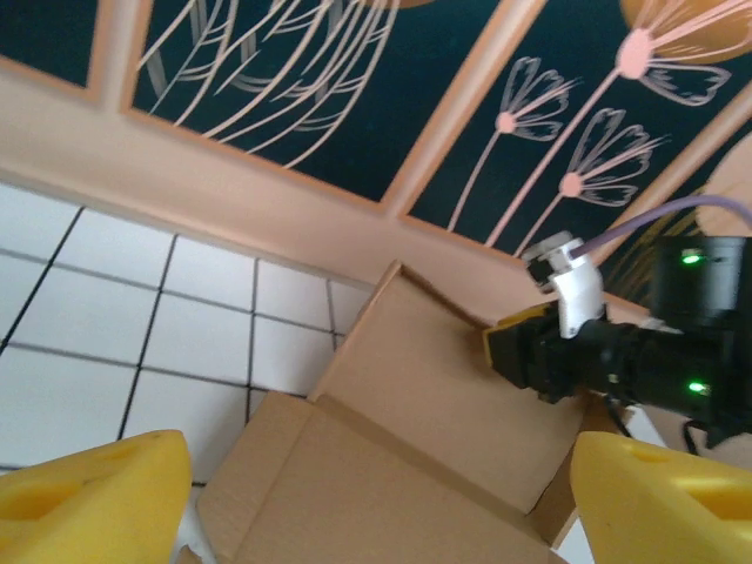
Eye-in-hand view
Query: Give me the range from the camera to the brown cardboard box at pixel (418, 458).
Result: Somewhere near 46.3 centimeters.
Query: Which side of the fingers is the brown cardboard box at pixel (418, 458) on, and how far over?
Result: About 4.2 centimeters to the right, I think.
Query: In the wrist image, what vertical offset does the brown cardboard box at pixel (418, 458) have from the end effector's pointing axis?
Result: I'd say 28.9 centimeters down.
